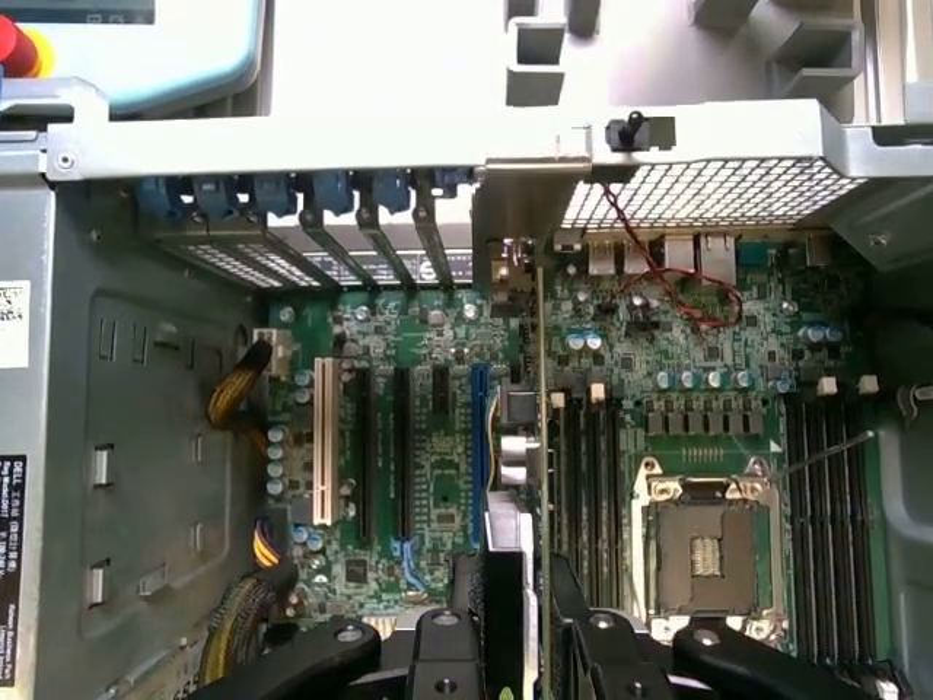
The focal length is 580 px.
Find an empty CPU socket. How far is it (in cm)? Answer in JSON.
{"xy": [700, 546], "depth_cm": 29.6}
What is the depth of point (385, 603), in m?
0.301
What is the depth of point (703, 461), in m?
0.300
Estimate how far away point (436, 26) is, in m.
0.340
